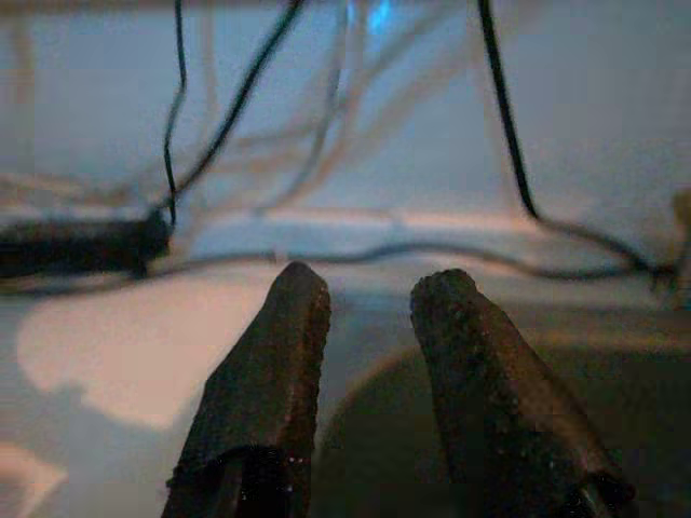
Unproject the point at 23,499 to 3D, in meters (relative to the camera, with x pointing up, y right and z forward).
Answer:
(-0.092, -0.120, 0.161)

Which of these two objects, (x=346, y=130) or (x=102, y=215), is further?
(x=102, y=215)

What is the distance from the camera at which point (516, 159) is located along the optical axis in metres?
0.243

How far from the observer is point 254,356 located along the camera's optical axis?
6.9 cm

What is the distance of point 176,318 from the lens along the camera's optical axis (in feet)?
0.911

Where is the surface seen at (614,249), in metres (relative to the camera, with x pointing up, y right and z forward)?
(0.002, 0.193, 0.311)

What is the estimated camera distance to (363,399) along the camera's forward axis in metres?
0.225

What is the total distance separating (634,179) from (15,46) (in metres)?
0.462

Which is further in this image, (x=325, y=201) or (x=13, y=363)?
(x=325, y=201)

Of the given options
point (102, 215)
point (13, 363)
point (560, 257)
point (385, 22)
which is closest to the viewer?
point (13, 363)

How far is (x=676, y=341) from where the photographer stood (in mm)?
257

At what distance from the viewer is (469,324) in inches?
3.07

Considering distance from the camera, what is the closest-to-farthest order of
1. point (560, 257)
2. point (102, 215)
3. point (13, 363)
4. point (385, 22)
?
point (13, 363)
point (385, 22)
point (560, 257)
point (102, 215)

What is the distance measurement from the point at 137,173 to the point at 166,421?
0.729 ft

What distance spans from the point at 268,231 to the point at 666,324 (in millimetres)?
283

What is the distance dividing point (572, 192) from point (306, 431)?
0.302 metres

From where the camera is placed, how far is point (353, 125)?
31.1 centimetres

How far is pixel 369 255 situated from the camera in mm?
345

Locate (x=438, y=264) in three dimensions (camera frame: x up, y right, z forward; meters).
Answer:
(-0.009, 0.071, 0.334)

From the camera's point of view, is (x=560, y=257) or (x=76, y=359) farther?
(x=560, y=257)

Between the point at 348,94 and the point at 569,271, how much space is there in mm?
205

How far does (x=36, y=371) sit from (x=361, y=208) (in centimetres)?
23.2

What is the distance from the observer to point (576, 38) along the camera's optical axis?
0.271 metres
